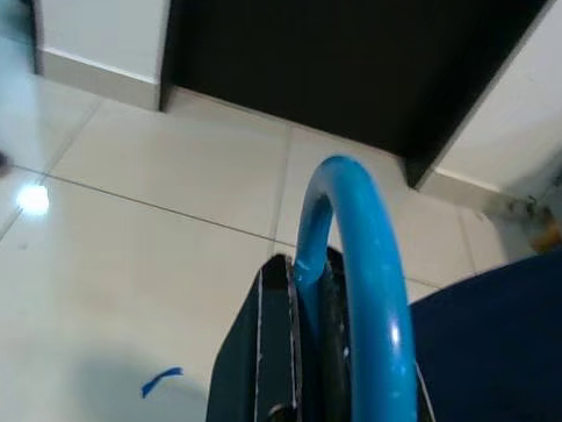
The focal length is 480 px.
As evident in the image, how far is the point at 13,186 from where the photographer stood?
0.966 m

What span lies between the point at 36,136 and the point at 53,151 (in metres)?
0.063

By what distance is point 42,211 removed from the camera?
0.949m

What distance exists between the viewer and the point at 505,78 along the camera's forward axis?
44.92 inches

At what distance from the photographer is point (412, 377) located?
0.062 metres

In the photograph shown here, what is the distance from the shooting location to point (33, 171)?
1007 mm

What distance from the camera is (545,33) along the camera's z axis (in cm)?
105.3

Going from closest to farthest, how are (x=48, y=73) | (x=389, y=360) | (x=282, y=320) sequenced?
(x=389, y=360)
(x=282, y=320)
(x=48, y=73)

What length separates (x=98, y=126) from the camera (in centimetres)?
115.9

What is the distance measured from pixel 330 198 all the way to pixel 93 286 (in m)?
0.890

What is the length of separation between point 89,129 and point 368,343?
120.1cm

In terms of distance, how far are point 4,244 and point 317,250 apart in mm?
949

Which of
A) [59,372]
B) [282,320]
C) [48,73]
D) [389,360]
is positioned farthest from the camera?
[48,73]

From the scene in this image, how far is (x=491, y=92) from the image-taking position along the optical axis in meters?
1.173

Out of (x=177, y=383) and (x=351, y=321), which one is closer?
(x=351, y=321)

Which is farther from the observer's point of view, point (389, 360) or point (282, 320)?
point (282, 320)

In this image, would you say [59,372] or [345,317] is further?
[59,372]

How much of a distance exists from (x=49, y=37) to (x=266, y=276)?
1293 mm

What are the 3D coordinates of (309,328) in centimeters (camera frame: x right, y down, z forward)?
(0.5, 2.1, 8.4)

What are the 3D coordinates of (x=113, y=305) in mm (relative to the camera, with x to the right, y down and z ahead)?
(-308, 172, 865)

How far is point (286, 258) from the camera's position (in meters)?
0.096

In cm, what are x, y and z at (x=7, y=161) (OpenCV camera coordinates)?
(-57.9, -10.6, 98.0)

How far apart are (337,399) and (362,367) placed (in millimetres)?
11
